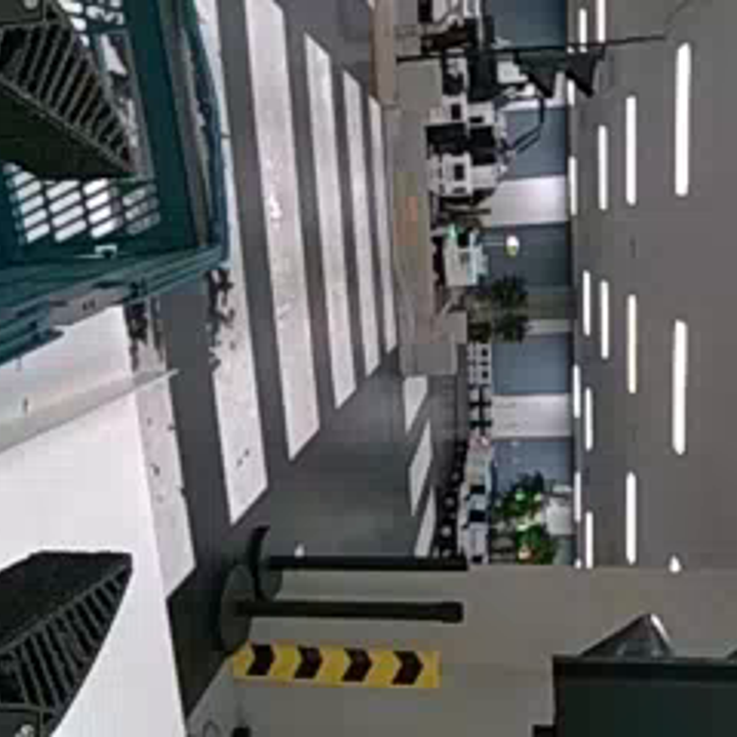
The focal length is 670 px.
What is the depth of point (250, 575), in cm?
260.4
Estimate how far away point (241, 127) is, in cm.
279.2
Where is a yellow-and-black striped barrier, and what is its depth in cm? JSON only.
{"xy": [274, 664], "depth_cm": 249.6}
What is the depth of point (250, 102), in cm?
290.3
